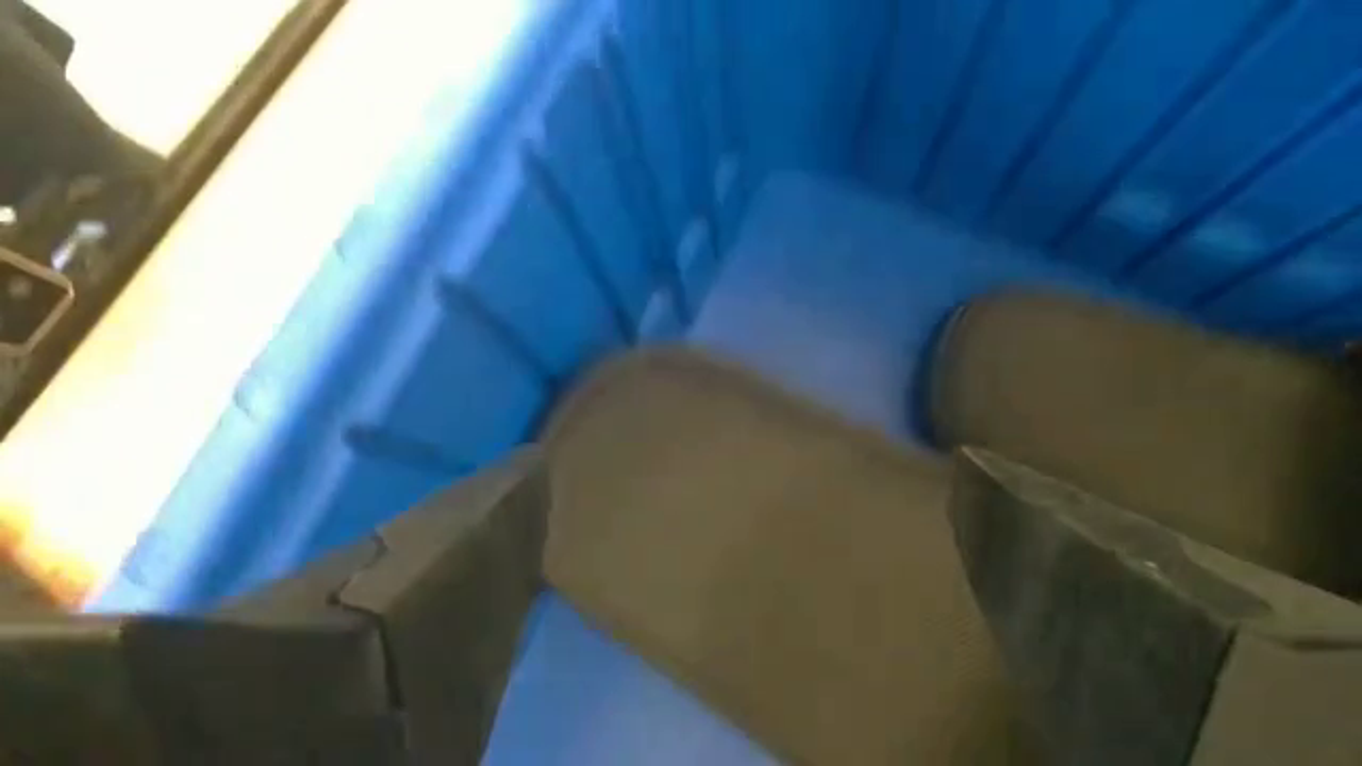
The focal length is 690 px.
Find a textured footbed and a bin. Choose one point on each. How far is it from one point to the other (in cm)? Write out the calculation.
Textured footbed: at (754, 550), depth ≈ 24.5 cm
Bin: at (745, 179), depth ≈ 31.3 cm
Gap across the image ≈ 15.2 cm
Depth gap = 31.3 - 24.5 = 6.8 cm
Total distance = sqrt(gap across the image^2 + depth gap^2) = sqrt(15.2^2 + 6.8^2) = 16.7 cm
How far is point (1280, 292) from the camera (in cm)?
25.6
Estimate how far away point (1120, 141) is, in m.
0.238
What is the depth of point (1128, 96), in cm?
22.2
